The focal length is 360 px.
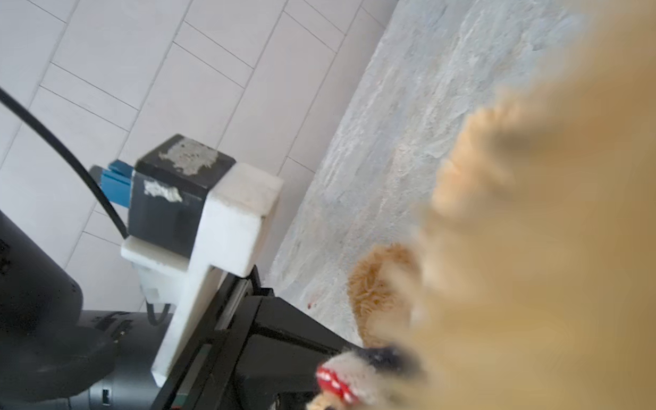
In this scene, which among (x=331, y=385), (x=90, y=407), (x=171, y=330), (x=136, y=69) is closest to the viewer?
(x=331, y=385)

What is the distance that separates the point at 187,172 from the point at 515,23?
15.24 inches

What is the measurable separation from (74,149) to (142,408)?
57.5 centimetres

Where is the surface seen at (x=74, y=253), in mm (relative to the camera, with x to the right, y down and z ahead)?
(-427, 79, 619)

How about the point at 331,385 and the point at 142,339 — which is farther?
the point at 142,339

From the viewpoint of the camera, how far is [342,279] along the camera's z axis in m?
0.442

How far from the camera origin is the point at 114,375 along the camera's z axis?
0.160 metres

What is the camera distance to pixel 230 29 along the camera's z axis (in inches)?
25.41

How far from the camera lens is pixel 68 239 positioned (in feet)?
2.011

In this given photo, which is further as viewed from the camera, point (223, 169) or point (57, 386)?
point (57, 386)

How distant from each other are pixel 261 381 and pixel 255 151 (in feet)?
1.912

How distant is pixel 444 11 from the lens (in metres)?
0.506

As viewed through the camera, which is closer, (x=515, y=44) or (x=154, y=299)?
(x=154, y=299)

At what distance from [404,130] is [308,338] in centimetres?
35.1

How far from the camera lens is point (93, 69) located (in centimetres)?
59.1

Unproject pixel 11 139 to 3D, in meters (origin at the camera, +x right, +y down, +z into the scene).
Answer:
(-0.480, -0.093, 0.568)

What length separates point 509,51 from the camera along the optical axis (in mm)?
361

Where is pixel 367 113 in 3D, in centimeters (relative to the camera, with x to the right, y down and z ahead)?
(6.4, -13.5, 58.2)

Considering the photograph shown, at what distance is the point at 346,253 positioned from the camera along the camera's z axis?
457 millimetres

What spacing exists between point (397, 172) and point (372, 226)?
70 mm

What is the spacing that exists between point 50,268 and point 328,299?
1.076 feet

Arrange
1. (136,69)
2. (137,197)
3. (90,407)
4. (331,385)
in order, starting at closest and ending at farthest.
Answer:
(331,385) < (137,197) < (90,407) < (136,69)

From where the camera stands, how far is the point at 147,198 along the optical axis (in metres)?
0.115
